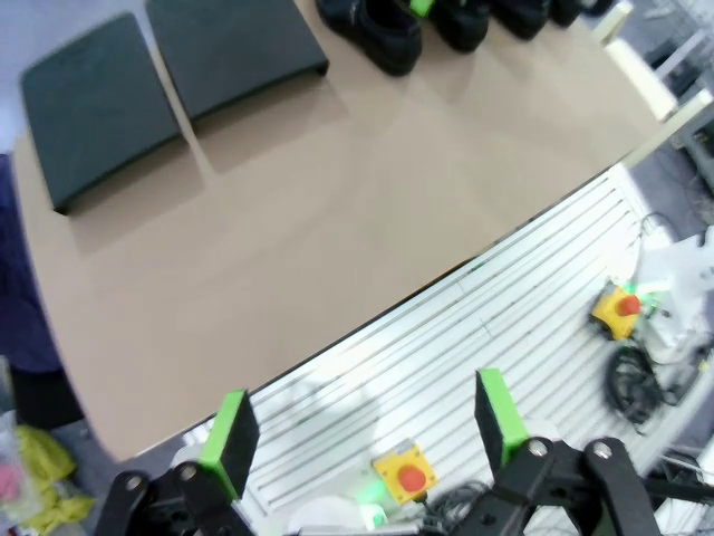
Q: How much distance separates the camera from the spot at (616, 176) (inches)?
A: 31.1 inches
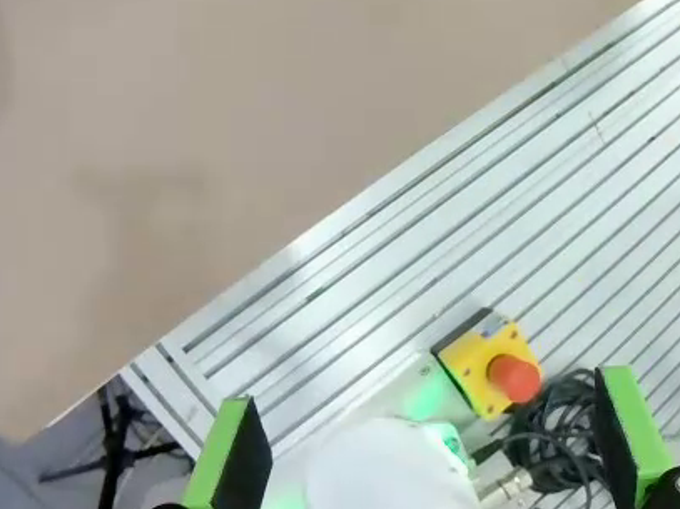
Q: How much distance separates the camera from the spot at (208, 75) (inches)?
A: 14.5 inches
